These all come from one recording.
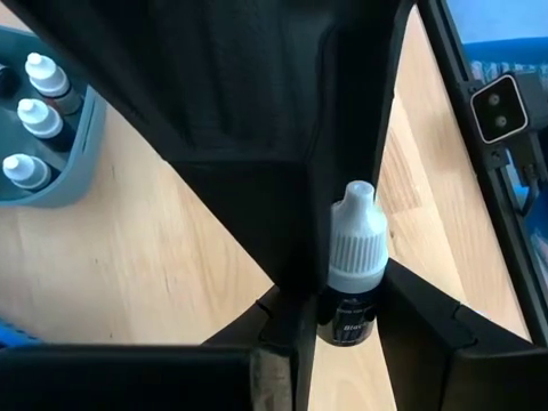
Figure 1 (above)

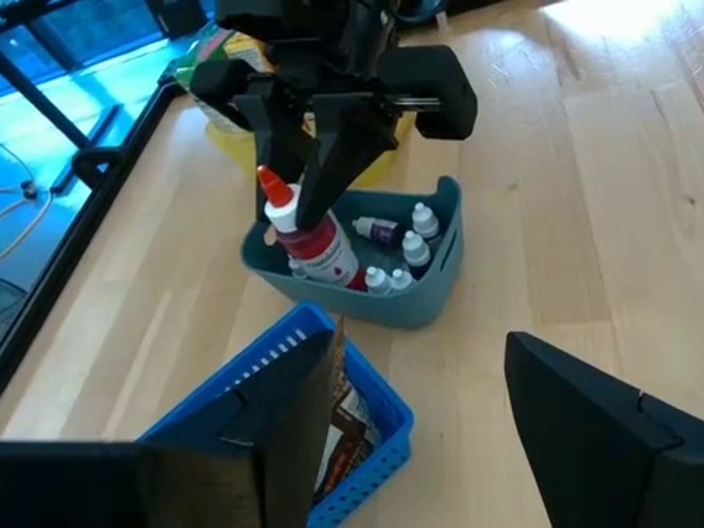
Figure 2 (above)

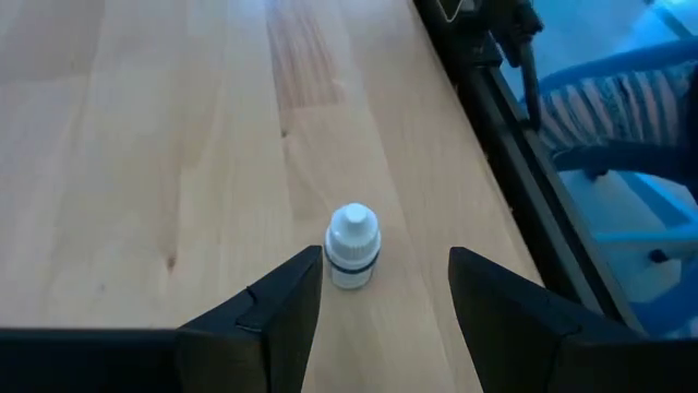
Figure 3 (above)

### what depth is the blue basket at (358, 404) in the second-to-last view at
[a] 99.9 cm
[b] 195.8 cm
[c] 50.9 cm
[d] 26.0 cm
d

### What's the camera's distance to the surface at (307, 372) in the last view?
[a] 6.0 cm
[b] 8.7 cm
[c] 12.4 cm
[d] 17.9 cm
c

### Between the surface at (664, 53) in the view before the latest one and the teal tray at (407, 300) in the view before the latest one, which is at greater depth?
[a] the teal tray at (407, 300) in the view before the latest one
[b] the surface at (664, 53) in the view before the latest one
b

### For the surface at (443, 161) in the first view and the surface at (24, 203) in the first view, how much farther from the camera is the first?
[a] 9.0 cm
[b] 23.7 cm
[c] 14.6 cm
a

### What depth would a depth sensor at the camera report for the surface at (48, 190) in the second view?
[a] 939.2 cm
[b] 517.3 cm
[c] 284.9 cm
c

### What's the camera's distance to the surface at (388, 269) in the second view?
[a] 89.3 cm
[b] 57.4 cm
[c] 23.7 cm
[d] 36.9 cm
d

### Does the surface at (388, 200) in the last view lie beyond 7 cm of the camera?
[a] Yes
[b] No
a

